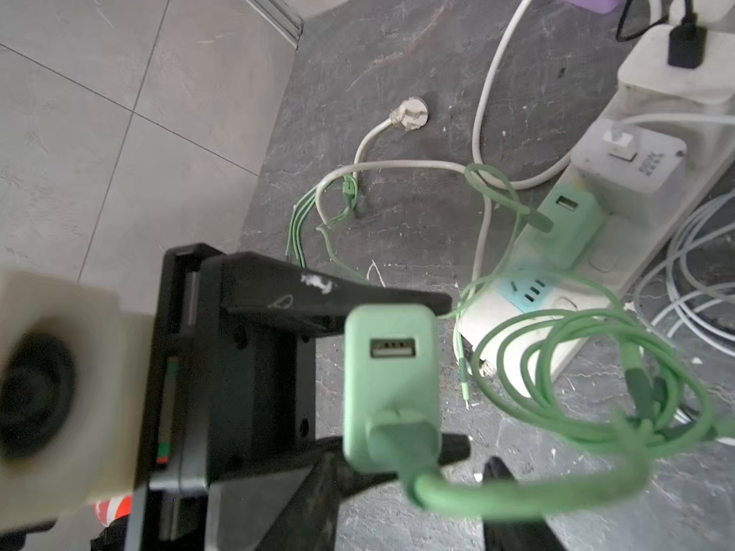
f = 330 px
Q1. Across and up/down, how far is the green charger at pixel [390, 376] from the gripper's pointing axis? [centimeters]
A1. left by 0.4 cm, up by 2.8 cm

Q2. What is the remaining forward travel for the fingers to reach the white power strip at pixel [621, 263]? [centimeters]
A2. 13.1 cm

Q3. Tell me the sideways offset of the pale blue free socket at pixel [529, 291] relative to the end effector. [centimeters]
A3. right by 9.1 cm

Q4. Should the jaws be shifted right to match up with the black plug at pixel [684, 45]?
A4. yes

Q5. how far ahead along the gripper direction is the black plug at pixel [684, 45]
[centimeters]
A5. 12.0 cm

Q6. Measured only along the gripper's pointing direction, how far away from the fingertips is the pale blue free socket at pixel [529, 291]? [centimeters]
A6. 15.1 cm

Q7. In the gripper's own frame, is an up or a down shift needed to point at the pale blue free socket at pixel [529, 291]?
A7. down

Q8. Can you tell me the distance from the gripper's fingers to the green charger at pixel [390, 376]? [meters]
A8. 0.029 m

